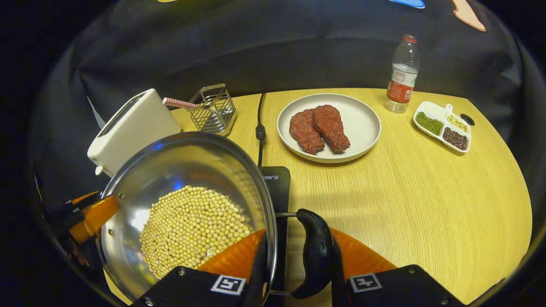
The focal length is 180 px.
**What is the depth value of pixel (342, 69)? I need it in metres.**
0.43 metres

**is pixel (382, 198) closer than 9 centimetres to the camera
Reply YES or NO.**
NO

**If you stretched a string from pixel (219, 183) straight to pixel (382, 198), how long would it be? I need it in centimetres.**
24 centimetres

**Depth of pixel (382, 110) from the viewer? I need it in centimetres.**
37 centimetres

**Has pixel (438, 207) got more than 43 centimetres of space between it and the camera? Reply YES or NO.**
NO

